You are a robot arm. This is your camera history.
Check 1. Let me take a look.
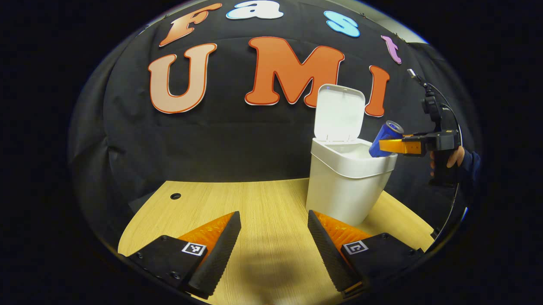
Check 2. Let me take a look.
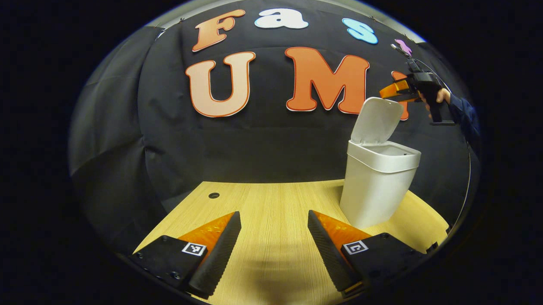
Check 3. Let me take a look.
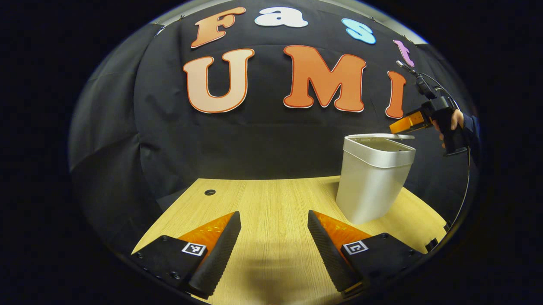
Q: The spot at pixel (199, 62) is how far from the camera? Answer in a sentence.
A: From the lens, the spot at pixel (199, 62) is about 37.8 cm away.
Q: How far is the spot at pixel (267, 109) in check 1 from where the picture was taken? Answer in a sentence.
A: The z-distance from the camera to the spot at pixel (267, 109) in check 1 is 46.1 cm.
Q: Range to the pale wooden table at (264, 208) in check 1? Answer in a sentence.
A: Seen from the camera, the pale wooden table at (264, 208) in check 1 lies at a depth of 49.1 cm.
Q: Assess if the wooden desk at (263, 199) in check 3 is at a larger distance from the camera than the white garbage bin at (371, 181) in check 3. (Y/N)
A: Y
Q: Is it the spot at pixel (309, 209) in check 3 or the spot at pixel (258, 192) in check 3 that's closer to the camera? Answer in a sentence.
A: Of the spot at pixel (309, 209) in check 3 and the spot at pixel (258, 192) in check 3, the shallower in depth is the spot at pixel (309, 209) in check 3.
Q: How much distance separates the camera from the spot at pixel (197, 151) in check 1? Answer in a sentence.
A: The z-distance from the camera to the spot at pixel (197, 151) in check 1 is 50.3 cm.
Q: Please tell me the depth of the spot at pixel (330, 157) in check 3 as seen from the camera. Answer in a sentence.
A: The depth of the spot at pixel (330, 157) in check 3 is 61.6 cm.
